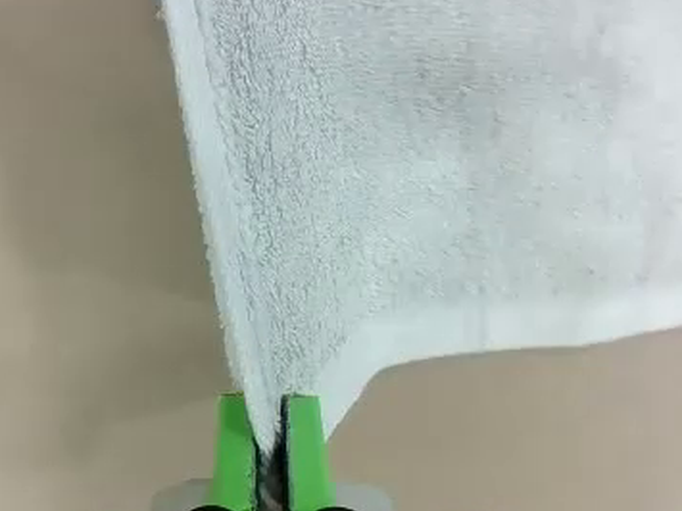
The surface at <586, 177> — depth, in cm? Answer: 18.7 cm
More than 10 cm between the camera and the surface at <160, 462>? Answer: Yes
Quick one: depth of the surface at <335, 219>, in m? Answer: 0.176 m
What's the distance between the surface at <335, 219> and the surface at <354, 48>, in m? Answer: 0.043 m
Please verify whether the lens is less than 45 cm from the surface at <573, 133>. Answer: Yes
